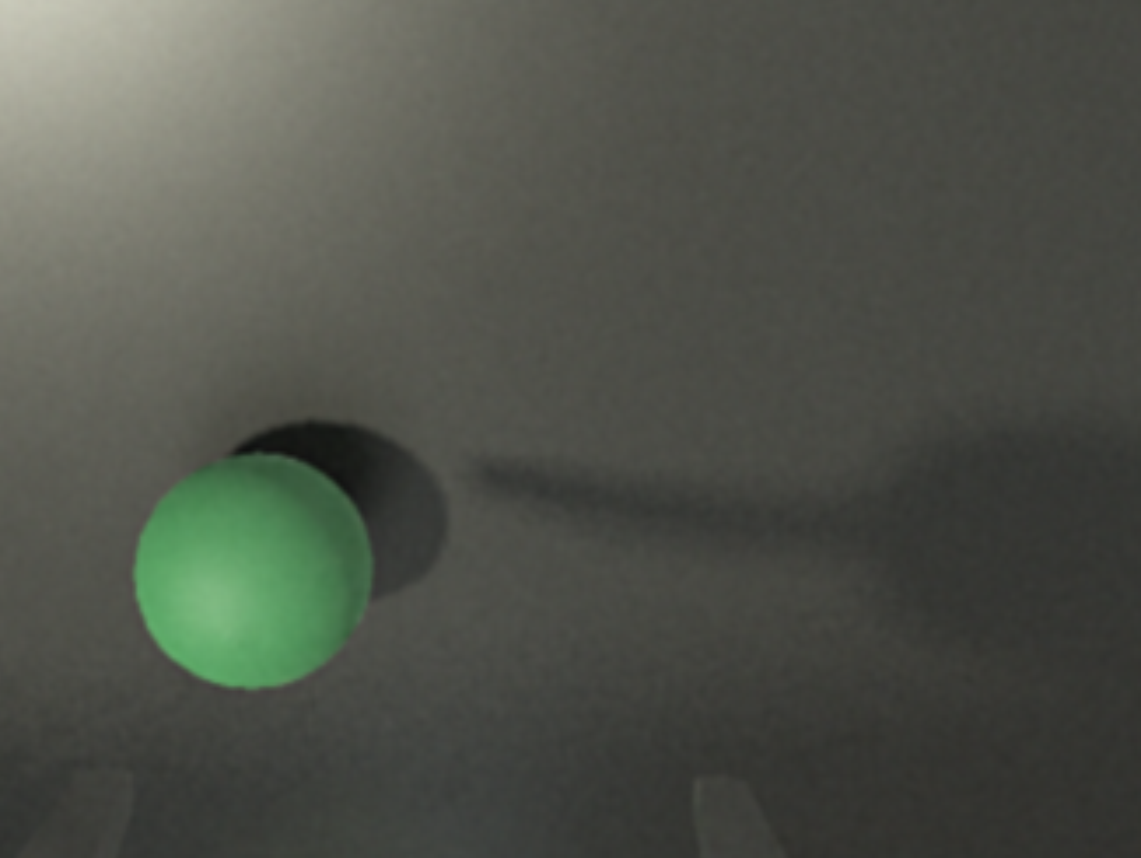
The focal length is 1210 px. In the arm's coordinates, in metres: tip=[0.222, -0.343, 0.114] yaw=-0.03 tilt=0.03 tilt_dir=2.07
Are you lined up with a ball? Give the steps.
Ball: pixel (253, 572)
Going straight down, the gripper lands at: (452, 448)
Gap right in the image ≈ -0.031 m
Gap up in the image ≈ -0.003 m
Image right, in the arm's axes = (cos(yaw), sin(yaw)) = (cos(-0.03), sin(-0.03)) = (1.000, -0.030)
Image up, in the arm's axes = (-sin(yaw), cos(yaw)) = (0.030, 1.000)
Move = gap right × image right + gap up × image up = -0.031 × (1.000, -0.030) + (-0.003) × (0.030, 1.000) = (-0.031, -0.002) m
Target = tip + move = (0.222, -0.343) + (-0.031, -0.002) = (0.191, -0.345) m
Length of the move = √((-0.031)² + (-0.002)²) = 0.031 m
Lined up (within 0.02 m)? 0.031 ≥ 0.02, so no
